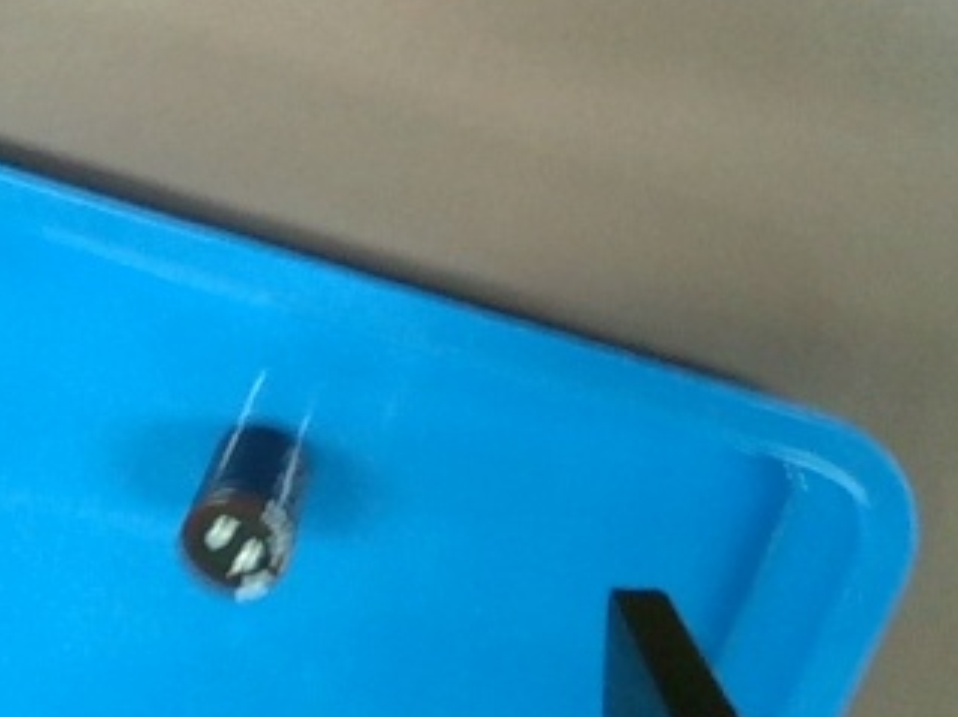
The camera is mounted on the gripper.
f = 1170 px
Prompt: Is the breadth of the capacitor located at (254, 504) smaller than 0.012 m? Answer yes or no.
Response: no

